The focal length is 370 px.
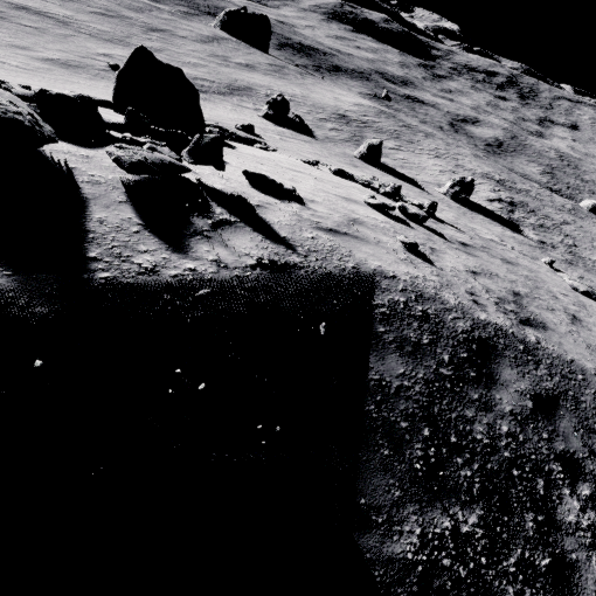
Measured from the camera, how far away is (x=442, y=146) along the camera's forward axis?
54.8 m

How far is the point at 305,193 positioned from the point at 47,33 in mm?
48638

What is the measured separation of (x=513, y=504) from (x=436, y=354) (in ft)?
6.02

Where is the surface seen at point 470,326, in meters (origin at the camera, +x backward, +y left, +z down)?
(-5.74, -2.65, 0.44)

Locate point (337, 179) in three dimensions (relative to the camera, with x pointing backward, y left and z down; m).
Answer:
(-14.81, -1.55, -4.68)

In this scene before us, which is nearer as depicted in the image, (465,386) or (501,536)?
(501,536)

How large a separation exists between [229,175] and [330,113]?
155 ft

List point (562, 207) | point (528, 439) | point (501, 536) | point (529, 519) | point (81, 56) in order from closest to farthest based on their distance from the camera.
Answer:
1. point (501, 536)
2. point (529, 519)
3. point (528, 439)
4. point (81, 56)
5. point (562, 207)

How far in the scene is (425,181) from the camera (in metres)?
35.9

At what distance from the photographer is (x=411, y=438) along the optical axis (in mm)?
3895

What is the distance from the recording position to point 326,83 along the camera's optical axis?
233ft

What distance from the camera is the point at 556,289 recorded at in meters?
12.0

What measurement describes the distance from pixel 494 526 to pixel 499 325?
341cm

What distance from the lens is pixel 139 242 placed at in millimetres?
3969

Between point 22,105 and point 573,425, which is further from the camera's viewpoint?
point 573,425

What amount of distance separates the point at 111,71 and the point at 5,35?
380 inches

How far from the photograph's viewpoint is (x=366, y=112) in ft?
186

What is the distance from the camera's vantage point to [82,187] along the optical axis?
4487mm

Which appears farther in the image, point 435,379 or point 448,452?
point 435,379

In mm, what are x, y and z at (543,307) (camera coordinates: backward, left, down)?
(-8753, -5765, 231)

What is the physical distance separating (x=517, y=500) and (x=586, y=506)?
37.8 inches

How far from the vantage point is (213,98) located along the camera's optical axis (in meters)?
39.5

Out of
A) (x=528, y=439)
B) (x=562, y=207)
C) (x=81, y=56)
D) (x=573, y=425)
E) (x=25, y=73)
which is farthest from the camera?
(x=562, y=207)
